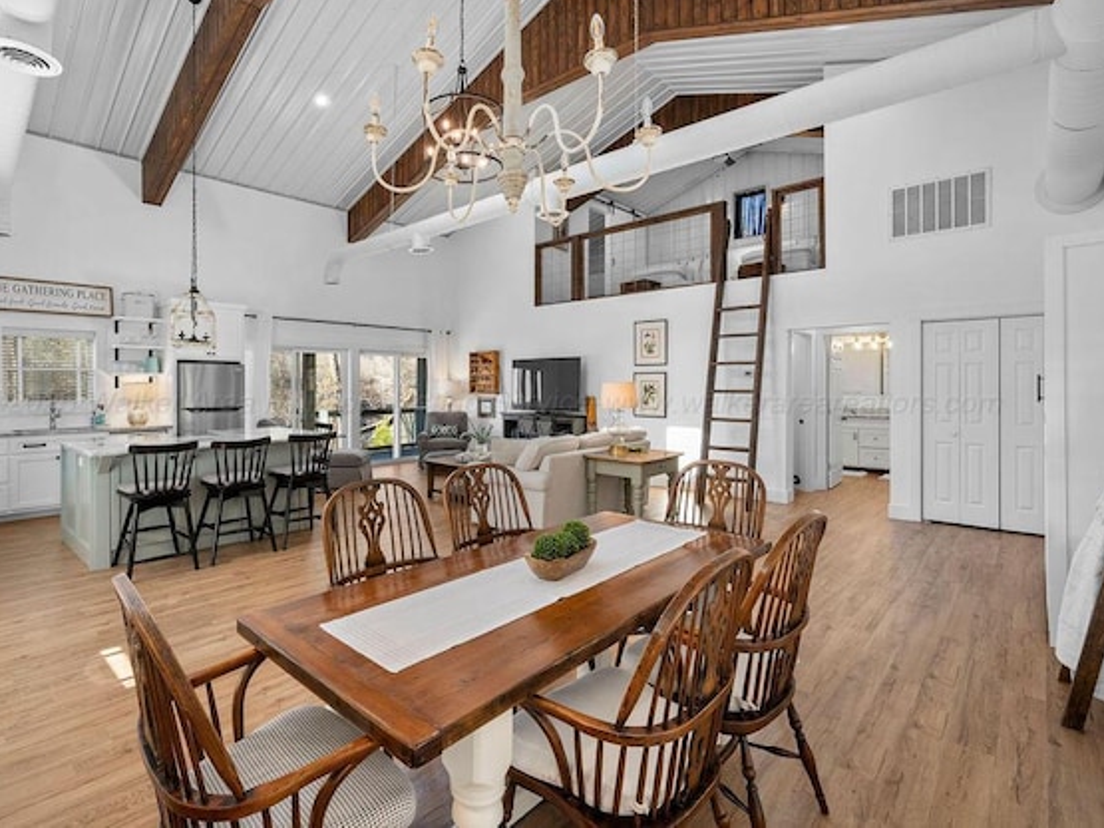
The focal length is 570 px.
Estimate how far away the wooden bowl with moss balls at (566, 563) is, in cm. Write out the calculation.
Endpoints: (526, 563), (595, 548)
Actual span ≈ 21.9 cm
Span in the image = √((595 - 526)² + (563 - 548)²) = 71 px
Distance = focal length × actual span / span in the image = 570 × 21.9 / 71 = 175.8 cm
